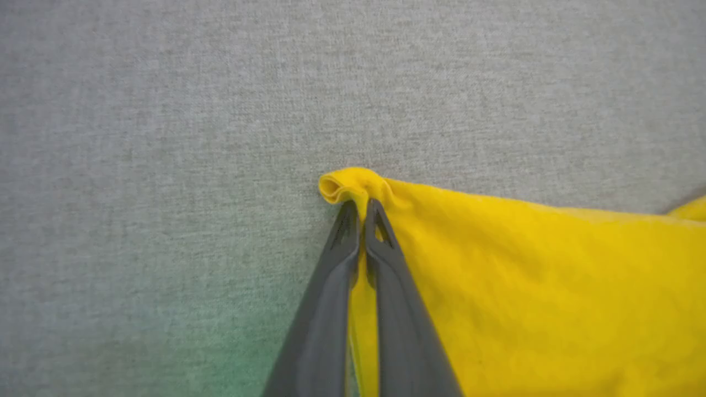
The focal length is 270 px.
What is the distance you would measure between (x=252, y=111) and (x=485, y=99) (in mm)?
98

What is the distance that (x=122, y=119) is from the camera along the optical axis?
0.10 meters

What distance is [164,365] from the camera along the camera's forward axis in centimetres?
9.1

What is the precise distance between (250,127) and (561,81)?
13.7cm

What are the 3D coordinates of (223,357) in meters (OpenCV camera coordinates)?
(-0.045, 0.059, 0.092)

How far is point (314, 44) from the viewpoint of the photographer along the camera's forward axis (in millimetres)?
114

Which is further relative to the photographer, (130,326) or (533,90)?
(533,90)

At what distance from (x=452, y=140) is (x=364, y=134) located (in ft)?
0.12

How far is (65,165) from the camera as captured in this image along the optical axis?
100 mm

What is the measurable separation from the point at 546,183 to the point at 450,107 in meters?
0.05

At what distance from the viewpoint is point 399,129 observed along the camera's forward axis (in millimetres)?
110

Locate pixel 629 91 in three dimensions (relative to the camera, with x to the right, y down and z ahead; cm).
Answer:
(12.9, -4.5, 11.9)

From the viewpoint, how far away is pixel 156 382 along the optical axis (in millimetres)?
90

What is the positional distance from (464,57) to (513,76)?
2.3cm

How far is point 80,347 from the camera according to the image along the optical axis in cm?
9.0

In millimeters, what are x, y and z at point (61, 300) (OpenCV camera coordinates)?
(-107, 41, 93)

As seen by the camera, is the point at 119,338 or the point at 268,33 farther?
the point at 268,33

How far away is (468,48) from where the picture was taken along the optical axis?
0.12 m

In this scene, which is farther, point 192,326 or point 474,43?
point 474,43

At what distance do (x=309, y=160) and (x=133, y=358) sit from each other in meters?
0.10

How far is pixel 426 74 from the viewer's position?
11.5 cm
